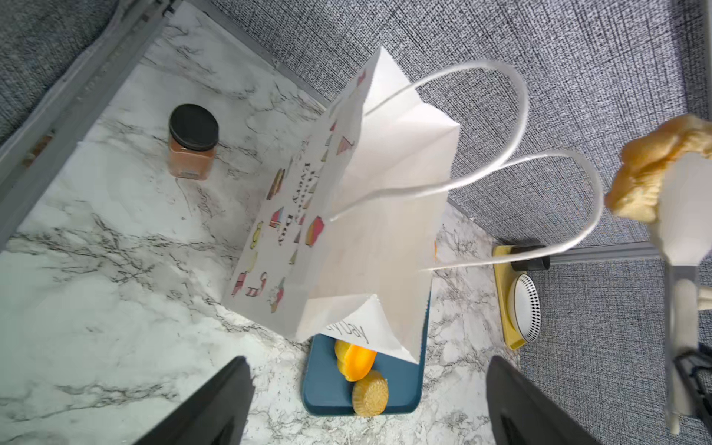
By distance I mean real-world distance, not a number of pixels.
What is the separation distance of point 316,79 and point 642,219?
506 mm

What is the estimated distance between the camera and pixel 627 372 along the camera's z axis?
672mm

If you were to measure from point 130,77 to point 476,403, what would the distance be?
0.902 meters

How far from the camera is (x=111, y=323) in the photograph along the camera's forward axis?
26.9 centimetres

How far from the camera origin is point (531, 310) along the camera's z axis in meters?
0.855

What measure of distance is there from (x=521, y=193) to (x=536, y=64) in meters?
0.340

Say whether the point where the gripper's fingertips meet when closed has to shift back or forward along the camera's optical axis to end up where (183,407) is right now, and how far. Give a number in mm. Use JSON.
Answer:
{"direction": "back", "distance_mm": 27}

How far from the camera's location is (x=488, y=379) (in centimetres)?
9.2

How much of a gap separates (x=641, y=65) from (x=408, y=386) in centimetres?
63.3

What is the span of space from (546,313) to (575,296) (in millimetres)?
101

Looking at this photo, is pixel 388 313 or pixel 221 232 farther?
pixel 221 232

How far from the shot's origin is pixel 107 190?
0.931 feet

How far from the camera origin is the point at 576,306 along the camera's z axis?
0.804 meters

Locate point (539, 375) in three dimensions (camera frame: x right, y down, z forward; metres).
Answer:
(0.580, 0.457, 0.814)

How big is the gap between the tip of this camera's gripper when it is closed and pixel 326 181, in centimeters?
12.7

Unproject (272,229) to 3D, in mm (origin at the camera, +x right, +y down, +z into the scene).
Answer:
(-97, 4, 269)

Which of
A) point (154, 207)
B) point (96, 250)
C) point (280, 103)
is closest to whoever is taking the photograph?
point (96, 250)

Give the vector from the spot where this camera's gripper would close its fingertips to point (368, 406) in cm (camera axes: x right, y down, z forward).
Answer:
(0.9, 21.8, 29.9)

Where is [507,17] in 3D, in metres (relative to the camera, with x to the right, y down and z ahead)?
(0.208, -0.279, 0.356)

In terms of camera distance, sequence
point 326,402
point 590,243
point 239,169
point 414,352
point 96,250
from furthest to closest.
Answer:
point 590,243 > point 326,402 > point 239,169 > point 96,250 > point 414,352

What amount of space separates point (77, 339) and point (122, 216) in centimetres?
12.5

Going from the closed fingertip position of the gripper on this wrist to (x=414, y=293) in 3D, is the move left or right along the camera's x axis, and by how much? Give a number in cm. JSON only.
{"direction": "right", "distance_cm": 3.9}

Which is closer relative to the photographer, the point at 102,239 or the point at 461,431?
the point at 102,239

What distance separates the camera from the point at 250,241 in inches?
13.37

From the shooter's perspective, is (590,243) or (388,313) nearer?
(388,313)

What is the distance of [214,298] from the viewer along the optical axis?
12.98 inches

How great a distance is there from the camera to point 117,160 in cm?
29.3
